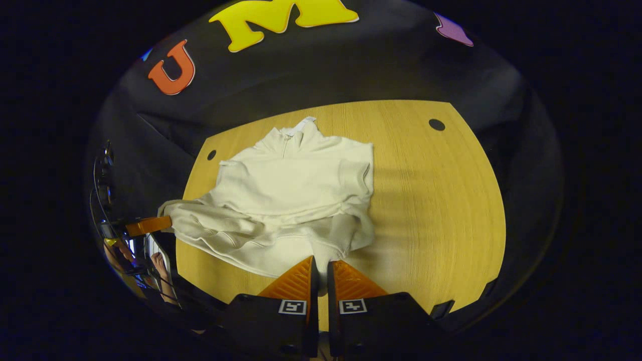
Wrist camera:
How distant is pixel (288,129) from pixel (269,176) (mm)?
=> Around 192 mm, point to point.
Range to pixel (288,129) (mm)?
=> 481 mm from the camera.
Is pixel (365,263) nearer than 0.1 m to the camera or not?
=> Nope.
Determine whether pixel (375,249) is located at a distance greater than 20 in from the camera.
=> Nope.
